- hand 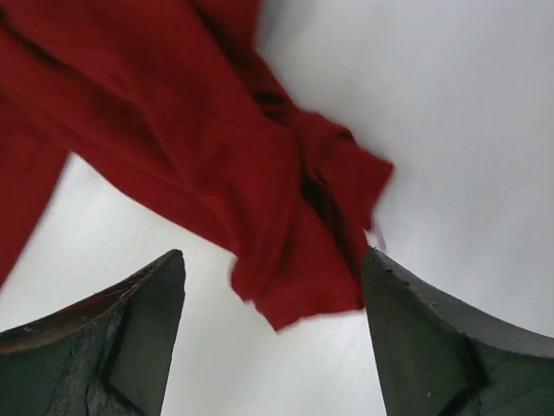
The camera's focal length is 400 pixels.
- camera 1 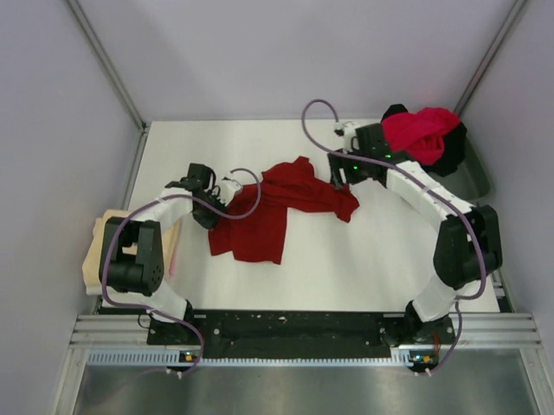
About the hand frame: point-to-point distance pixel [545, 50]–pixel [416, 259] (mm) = 149
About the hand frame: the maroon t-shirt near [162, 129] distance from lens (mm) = 218
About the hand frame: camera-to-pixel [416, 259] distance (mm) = 263
